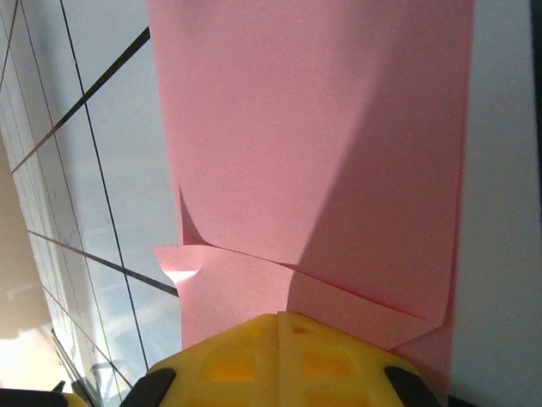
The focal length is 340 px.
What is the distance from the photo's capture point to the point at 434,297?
2.37 inches

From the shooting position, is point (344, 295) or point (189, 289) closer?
point (344, 295)

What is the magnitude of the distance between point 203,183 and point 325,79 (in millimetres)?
57

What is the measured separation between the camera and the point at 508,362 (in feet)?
0.175

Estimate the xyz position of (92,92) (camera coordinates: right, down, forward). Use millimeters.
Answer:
(-93, -58, 175)

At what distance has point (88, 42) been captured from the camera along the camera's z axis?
6.44 inches

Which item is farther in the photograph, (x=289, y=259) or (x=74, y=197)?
(x=74, y=197)

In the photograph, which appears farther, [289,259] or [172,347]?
[172,347]

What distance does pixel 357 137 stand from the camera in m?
0.065

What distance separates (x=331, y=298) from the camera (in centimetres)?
7.8

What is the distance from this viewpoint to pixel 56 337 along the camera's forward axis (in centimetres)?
62.4

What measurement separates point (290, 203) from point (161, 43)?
74mm

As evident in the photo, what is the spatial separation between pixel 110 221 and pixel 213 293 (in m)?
0.113

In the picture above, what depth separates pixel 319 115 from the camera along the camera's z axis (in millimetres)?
71

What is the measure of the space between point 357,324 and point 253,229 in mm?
37

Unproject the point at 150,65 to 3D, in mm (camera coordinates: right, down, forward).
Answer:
(-43, -49, 121)

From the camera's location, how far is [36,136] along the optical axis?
32.4 centimetres

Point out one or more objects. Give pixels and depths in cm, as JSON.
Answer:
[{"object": "folded paper", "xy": [313, 127], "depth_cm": 7.2}]
